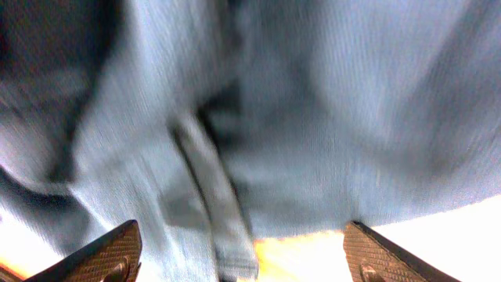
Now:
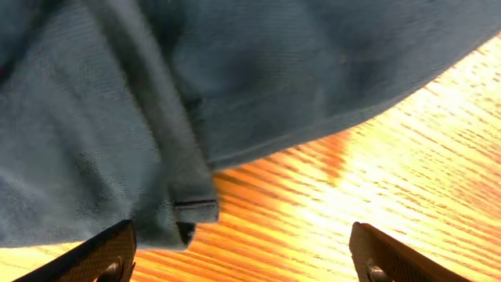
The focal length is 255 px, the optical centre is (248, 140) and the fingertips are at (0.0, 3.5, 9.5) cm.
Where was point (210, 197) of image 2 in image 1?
[252, 264]
